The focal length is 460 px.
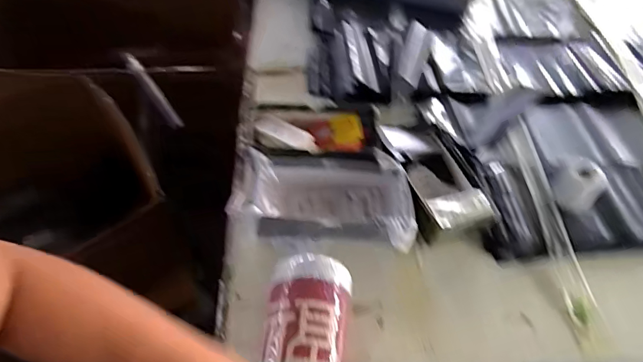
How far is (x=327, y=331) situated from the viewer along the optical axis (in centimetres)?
51.1

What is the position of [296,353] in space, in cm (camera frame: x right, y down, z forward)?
(-2.7, 18.8, 49.7)

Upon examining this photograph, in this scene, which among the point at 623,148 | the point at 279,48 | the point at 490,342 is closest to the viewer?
the point at 490,342

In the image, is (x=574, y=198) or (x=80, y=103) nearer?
(x=574, y=198)

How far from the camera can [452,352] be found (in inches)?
23.41

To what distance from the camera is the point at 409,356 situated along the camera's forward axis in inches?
22.78

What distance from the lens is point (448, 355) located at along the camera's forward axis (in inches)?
23.26

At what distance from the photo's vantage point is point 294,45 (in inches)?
41.07

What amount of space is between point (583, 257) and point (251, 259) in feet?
1.61

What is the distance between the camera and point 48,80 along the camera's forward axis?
3.544 feet

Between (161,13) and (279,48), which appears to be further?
(161,13)

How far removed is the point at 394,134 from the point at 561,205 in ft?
0.92

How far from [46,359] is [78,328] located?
1.51 inches

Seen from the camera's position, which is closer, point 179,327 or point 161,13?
point 179,327

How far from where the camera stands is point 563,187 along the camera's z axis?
0.70m

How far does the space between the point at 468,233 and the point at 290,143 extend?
31.6 cm

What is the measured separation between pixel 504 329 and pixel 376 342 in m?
0.18

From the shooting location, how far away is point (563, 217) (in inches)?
27.95

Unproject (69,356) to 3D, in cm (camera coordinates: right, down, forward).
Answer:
(-20.2, 14.1, 36.4)

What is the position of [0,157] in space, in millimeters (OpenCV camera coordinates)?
(-754, -55, 1081)

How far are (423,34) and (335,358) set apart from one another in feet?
2.28

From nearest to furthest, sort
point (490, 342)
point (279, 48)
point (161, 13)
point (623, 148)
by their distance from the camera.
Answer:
point (490, 342)
point (623, 148)
point (279, 48)
point (161, 13)

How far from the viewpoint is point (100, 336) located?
1.195 ft
